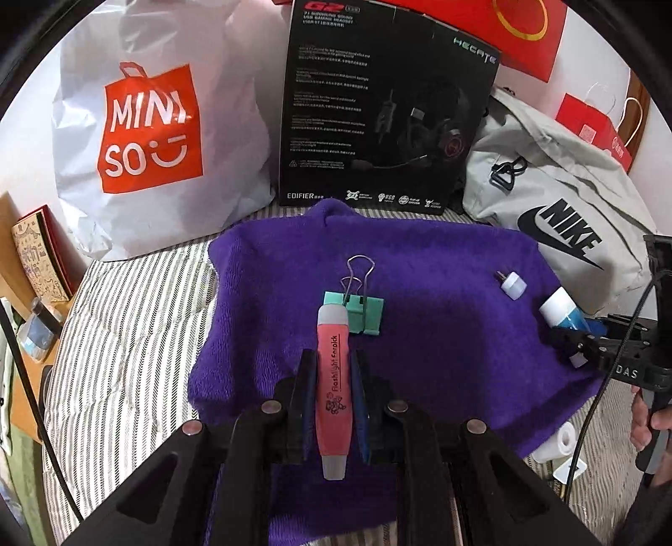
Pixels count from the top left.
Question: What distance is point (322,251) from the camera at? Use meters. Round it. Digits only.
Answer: 0.21

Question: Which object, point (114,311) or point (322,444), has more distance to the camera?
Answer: point (114,311)

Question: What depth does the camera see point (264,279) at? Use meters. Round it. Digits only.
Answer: 0.19

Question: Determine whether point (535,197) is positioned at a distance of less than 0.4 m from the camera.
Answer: Yep.

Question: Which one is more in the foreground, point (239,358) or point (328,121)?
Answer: point (239,358)

